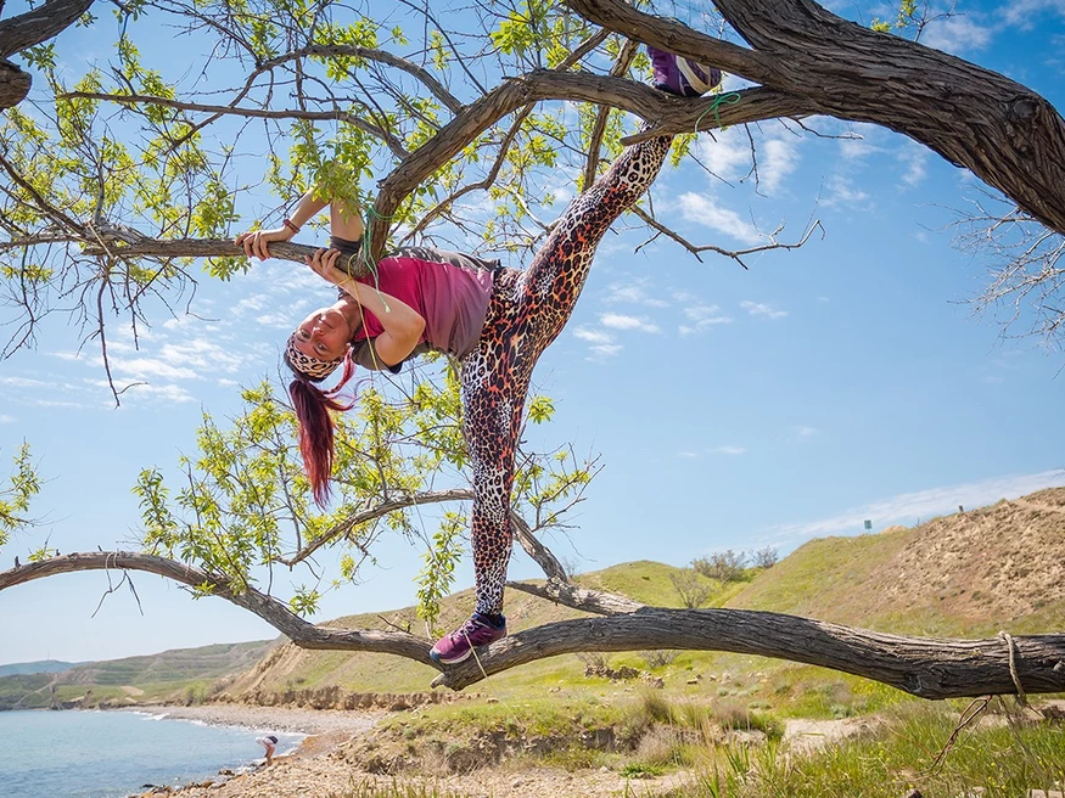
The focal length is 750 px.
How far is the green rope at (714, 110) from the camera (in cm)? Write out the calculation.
Opposite edges: (694, 125), (739, 92)
Actual span ≈ 22.4 cm
Span in pixels = √((739 - 694)² + (125 - 92)²) = 56 px
Distance from the camera = focal length × actual span / span in pixels = 750 × 22.4 / 56 = 300.0 cm
